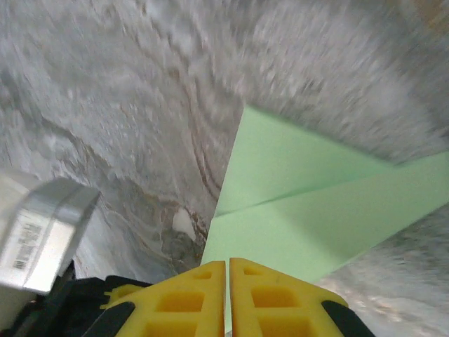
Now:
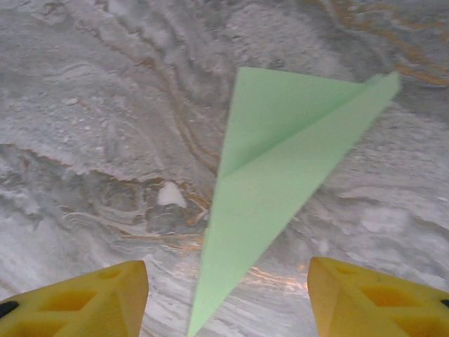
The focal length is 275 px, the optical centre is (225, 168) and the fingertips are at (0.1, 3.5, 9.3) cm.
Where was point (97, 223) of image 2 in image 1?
[127, 227]
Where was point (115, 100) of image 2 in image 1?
[146, 110]
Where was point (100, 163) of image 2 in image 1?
[132, 171]
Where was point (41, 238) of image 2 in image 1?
[93, 224]
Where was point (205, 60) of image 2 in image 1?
[227, 74]
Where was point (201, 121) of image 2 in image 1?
[217, 150]
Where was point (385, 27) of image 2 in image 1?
out of view
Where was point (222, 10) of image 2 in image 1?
[251, 11]
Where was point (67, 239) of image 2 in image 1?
[108, 232]
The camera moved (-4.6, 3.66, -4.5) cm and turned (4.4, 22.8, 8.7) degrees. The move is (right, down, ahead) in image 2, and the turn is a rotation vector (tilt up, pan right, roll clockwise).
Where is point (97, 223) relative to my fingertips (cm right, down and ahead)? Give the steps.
In image 1: (127, 227)
Lens distortion: small
Corrected for the turn = (127, 227) rotated by (-4.4, -22.8, -8.7) degrees = (-14, 298)
Parallax in x = -14 - 97 = -111 px
Pixels from centre = -14 - 225 = -239 px
Depth = (focal length · move right - pixels from centre · move ahead) / parallax = (275 · (-4.6) - (-239) · (-4.5)) / (-111) = (-1265 - 1075.5) / (-111) = -2340.5 / (-111) = 21.1 cm
Right of the camera = (x - centre x) · depth / focal length = (97 - 225) · 21.1 / 275 = -9.8 cm
Down from the camera = (y - centre y) · depth / focal length = (223 - 168) · 21.1 / 275 = 4.2 cm
Offset = (right, down, depth) - fingertips = (-9.8, 4.2, 21.1) - (0.1, 3.5, 9.3) = (-9.9, 0.7, 11.8) cm
If I closed now, would that point be between the fingertips? no
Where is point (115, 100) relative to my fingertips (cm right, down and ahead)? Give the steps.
In image 1: (146, 110)
Lens distortion: small
Corrected for the turn = (146, 110) rotated by (-4.4, -22.8, -8.7) degrees = (-3, 146)
Parallax in x = -3 - 115 = -118 px
Pixels from centre = -3 - 225 = -228 px
Depth = (focal length · move right - pixels from centre · move ahead) / parallax = (275 · (-4.6) - (-228) · (-4.5)) / (-118) = (-1265 - 1026) / (-118) = -2291 / (-118) = 19.4 cm
Right of the camera = (x - centre x) · depth / focal length = (115 - 225) · 19.4 / 275 = -7.8 cm
Down from the camera = (y - centre y) · depth / focal length = (100 - 168) · 19.4 / 275 = -4.8 cm
Offset = (right, down, depth) - fingertips = (-7.8, -4.8, 19.4) - (0.1, 3.5, 9.3) = (-7.9, -8.3, 10.1) cm
If I closed now, would that point be between the fingertips? no
